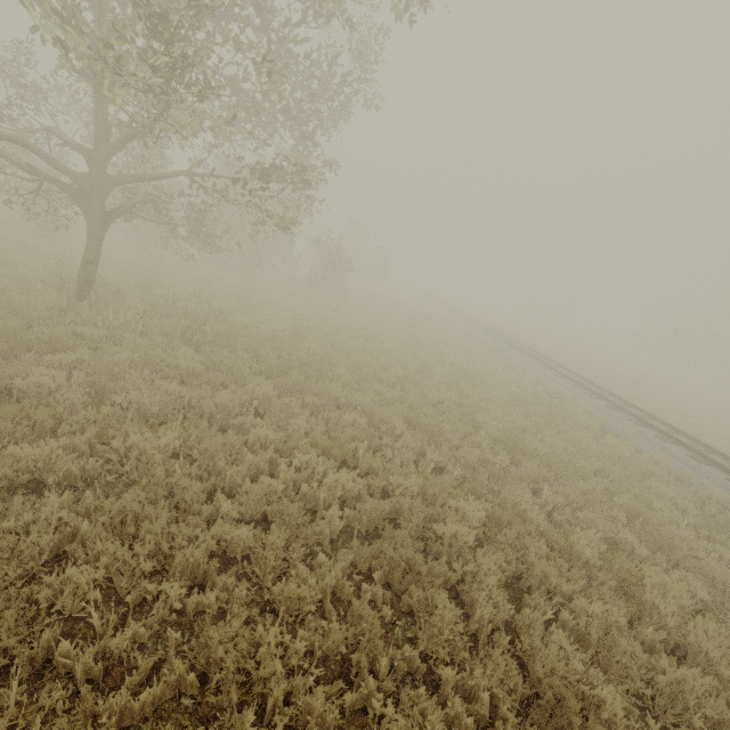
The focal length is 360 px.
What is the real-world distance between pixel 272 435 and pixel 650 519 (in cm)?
754

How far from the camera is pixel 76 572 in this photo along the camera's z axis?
3.29 meters

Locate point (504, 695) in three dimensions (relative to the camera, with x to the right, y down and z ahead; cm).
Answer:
(134, 316, 349)

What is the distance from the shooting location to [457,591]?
4.90 meters

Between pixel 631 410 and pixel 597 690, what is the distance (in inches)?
604

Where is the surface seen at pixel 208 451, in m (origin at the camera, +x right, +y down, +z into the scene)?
(-2.43, 1.33, 5.66)

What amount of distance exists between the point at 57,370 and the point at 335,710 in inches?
265

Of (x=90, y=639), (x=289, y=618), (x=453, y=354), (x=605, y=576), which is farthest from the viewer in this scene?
(x=453, y=354)

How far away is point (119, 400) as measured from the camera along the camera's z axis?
5824mm

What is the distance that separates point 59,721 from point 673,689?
19.1 feet

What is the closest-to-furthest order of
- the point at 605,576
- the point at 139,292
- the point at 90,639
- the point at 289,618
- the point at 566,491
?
the point at 90,639, the point at 289,618, the point at 605,576, the point at 566,491, the point at 139,292

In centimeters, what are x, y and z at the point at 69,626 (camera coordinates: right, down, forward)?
(-266, 235, 328)

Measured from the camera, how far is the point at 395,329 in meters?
18.3

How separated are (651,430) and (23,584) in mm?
17103

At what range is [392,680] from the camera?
3490 mm

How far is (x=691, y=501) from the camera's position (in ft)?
29.8

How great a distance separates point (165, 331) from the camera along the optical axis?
30.6ft

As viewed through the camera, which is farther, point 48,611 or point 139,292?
point 139,292

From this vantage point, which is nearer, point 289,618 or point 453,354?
point 289,618

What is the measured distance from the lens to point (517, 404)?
12.5 meters

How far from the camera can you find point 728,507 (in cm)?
877

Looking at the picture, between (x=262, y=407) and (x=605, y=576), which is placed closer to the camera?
(x=605, y=576)

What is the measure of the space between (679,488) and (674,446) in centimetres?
385
